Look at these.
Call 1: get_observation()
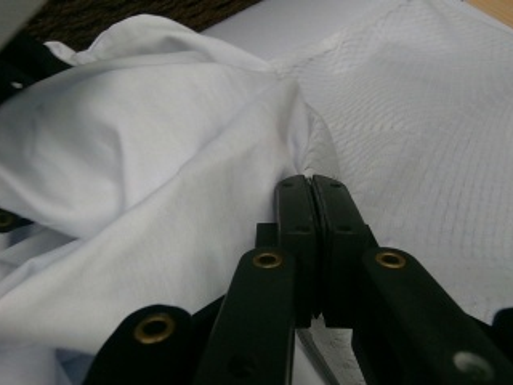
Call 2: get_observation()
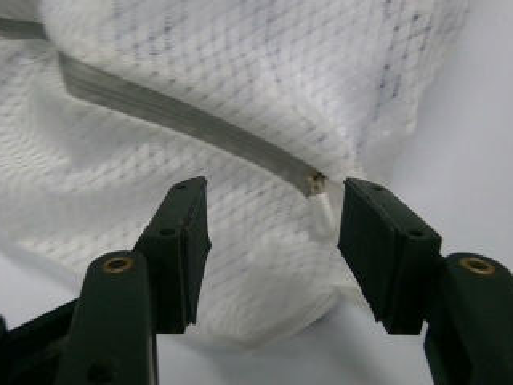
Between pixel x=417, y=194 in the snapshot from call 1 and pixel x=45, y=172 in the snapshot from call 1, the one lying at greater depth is pixel x=417, y=194 in the snapshot from call 1.
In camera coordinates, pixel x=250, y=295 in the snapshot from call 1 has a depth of 0.06 metres.
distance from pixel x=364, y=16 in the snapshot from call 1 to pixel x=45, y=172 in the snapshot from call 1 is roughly 0.27 metres
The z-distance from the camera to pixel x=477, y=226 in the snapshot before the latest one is 0.21 metres.
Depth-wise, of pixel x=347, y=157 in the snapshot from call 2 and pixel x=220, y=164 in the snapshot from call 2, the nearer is pixel x=347, y=157 in the snapshot from call 2.
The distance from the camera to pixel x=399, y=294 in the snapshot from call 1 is 0.06 metres.
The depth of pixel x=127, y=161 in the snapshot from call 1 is 0.14 metres.
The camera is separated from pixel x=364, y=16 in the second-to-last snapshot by 0.29 metres.
